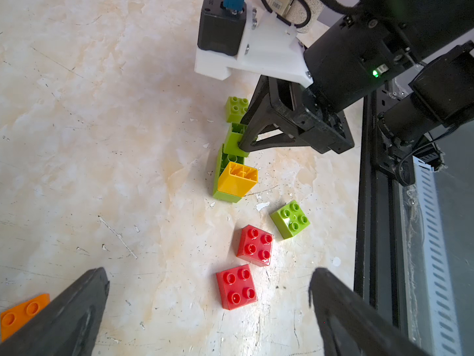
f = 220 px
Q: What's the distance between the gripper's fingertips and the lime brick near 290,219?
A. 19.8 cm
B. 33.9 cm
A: A. 19.8 cm
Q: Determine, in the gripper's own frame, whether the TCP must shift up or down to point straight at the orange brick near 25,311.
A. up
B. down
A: B. down
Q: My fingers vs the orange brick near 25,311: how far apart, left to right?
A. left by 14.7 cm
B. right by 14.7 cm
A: A. left by 14.7 cm
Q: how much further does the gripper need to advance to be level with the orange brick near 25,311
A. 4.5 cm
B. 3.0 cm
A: A. 4.5 cm
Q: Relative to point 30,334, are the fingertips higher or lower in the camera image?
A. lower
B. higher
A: B. higher
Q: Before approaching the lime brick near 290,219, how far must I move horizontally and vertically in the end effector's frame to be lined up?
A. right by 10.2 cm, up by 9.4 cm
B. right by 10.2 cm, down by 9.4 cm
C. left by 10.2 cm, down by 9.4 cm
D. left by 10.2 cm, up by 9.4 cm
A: B. right by 10.2 cm, down by 9.4 cm
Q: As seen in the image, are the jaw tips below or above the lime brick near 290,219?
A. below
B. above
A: A. below
